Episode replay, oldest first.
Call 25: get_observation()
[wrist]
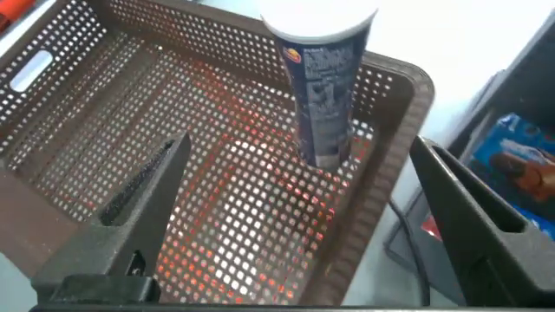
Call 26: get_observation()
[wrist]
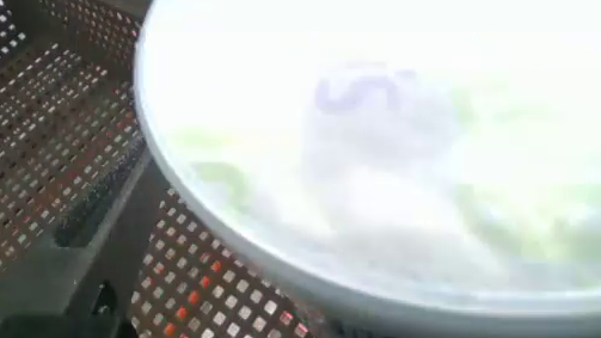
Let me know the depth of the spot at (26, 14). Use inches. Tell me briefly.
It's about 14.5 inches away.
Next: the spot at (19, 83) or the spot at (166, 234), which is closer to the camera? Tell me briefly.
The spot at (166, 234), I think.
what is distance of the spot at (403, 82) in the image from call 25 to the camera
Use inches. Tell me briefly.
Looks like 10.7 inches.
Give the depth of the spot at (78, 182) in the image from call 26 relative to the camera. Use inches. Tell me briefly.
Around 11.8 inches.
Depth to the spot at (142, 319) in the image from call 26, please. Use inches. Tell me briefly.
I'd estimate 9.4 inches.
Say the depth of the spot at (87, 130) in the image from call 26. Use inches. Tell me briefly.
12.8 inches or so.
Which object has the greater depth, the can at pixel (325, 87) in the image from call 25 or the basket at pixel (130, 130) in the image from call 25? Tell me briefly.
Farther: the basket
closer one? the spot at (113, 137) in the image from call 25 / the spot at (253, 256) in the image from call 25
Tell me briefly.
Going with the spot at (253, 256) in the image from call 25.
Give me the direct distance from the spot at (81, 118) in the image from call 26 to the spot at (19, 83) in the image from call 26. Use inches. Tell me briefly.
My estimate is 3.7 inches.
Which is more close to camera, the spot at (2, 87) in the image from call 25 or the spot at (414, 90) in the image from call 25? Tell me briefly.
It's the spot at (414, 90) in the image from call 25.
